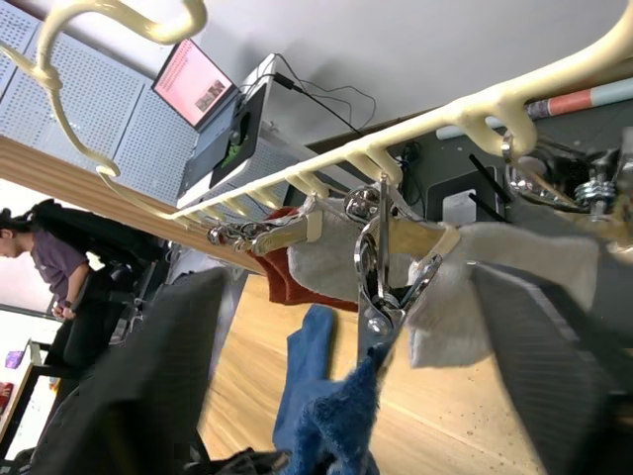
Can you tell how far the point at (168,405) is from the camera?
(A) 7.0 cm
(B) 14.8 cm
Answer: (A)
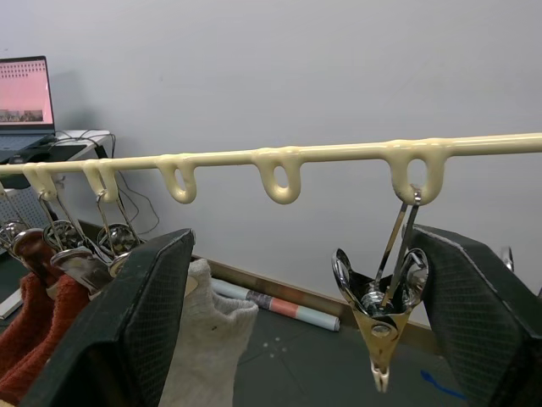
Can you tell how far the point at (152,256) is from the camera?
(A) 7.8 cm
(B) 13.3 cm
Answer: (A)
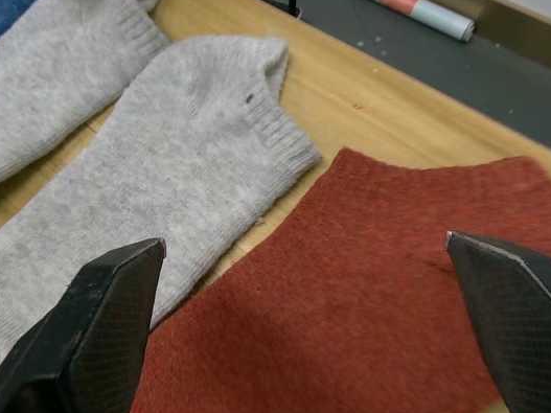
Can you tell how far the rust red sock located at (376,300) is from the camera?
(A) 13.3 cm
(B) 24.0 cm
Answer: (A)
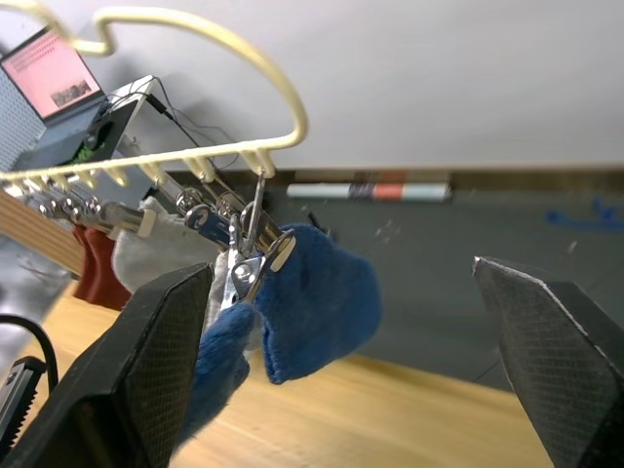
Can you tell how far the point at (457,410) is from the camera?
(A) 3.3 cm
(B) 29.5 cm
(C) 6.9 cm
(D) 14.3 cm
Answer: (B)
